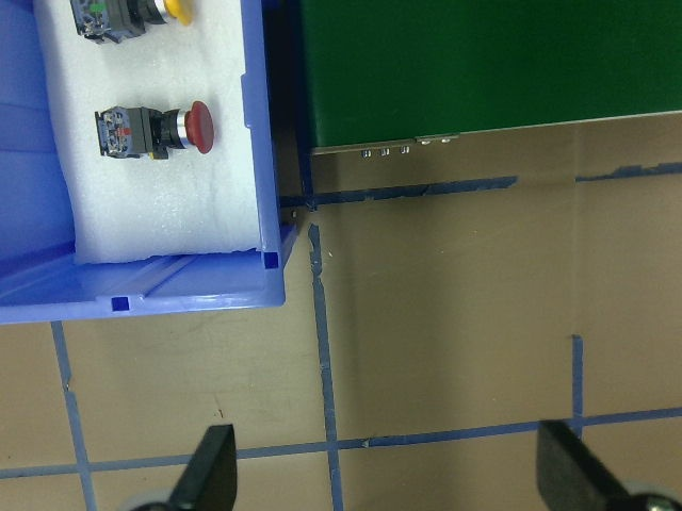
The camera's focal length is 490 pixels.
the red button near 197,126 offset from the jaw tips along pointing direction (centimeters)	21.7
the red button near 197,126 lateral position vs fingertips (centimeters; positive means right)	-12.1
